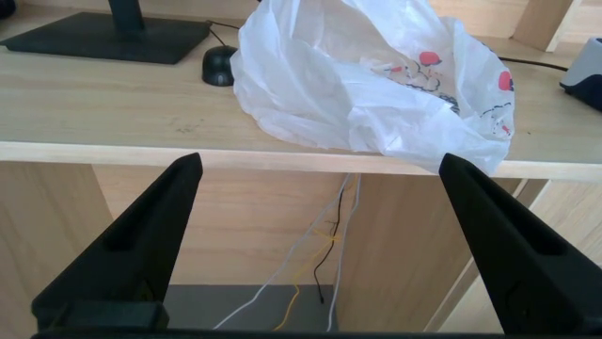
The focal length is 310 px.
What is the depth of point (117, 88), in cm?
34.7
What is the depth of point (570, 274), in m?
0.073
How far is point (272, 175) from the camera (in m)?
0.852
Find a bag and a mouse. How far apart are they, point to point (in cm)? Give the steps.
Bag: at (367, 76), depth ≈ 18.6 cm
Mouse: at (218, 76), depth ≈ 36.2 cm
Difference in the image plane ≈ 14.7 cm
Depth difference = 36.2 - 18.6 = 17.6 cm
Distance = sqrt(difference in the image plane^2 + depth difference^2) = sqrt(14.7^2 + 17.6^2) = 22.9 cm
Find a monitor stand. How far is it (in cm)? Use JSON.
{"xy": [118, 37], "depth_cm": 46.3}
